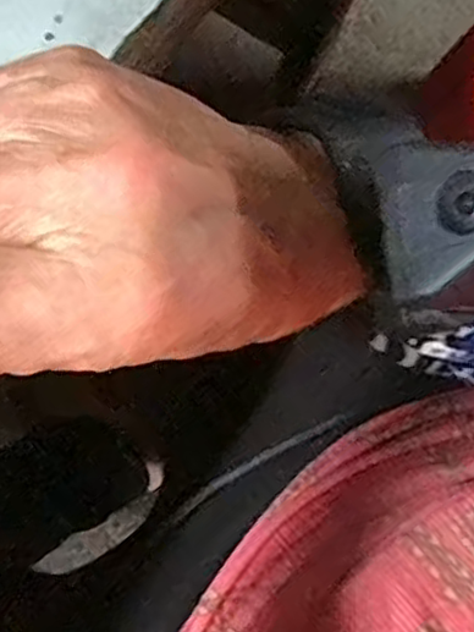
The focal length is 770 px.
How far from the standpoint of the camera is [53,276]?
12.4 cm

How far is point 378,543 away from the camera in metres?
0.265

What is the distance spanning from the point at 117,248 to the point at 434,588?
16.0 cm

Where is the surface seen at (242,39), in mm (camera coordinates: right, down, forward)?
(3, -277, 760)

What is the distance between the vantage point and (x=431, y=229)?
153 millimetres

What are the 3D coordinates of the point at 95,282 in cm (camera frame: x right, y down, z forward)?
(-2.4, -0.6, 12.4)

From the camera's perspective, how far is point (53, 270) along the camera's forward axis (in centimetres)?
12.4

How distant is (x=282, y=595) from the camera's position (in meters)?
0.285

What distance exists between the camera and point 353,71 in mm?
1042

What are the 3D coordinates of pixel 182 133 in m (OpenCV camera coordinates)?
(-0.011, -0.036, 0.151)

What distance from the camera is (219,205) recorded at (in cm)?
14.8

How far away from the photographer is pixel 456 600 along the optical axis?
0.229 metres

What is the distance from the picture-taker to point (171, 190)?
0.435 ft
